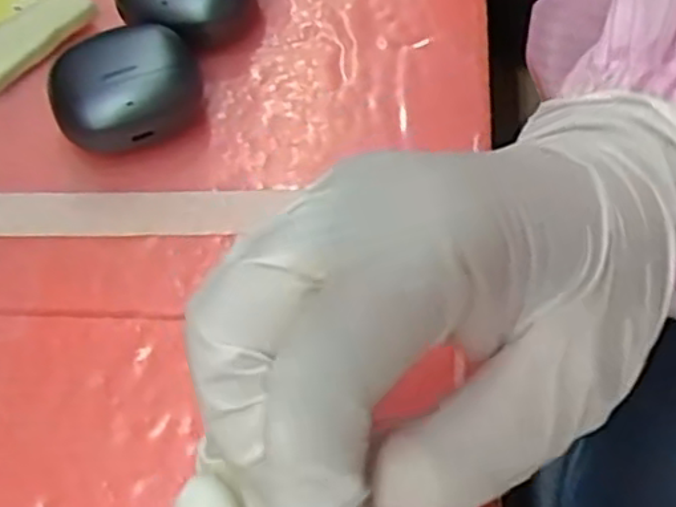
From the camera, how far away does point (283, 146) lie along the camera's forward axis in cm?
31.4

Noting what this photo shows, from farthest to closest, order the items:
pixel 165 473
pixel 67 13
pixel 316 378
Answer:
pixel 67 13 > pixel 165 473 > pixel 316 378

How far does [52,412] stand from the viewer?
0.877 feet

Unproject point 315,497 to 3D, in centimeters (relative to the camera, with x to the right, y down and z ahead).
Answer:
(-0.4, 4.0, 13.2)

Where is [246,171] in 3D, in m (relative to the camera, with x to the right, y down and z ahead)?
(-0.035, -0.032, 0.309)

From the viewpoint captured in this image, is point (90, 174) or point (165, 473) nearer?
point (165, 473)

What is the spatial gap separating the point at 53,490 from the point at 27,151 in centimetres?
13.5

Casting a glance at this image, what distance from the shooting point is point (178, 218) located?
0.30 meters

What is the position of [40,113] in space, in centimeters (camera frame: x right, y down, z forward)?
(-12.1, -5.7, 32.5)

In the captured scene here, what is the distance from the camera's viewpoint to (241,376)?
5.81 inches

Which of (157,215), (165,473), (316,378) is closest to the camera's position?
(316,378)

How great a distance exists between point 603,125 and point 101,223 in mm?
185

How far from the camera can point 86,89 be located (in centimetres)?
29.7

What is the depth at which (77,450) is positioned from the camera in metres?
0.26

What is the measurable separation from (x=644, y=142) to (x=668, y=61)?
0.03 metres

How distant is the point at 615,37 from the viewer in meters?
0.23

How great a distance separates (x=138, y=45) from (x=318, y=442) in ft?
0.72

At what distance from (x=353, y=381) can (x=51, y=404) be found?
0.563 feet

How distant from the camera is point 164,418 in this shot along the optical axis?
26.4 cm

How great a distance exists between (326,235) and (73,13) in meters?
0.24

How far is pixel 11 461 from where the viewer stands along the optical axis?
10.23 inches

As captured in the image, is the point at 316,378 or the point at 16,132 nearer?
the point at 316,378

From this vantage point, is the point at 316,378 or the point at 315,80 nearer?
the point at 316,378
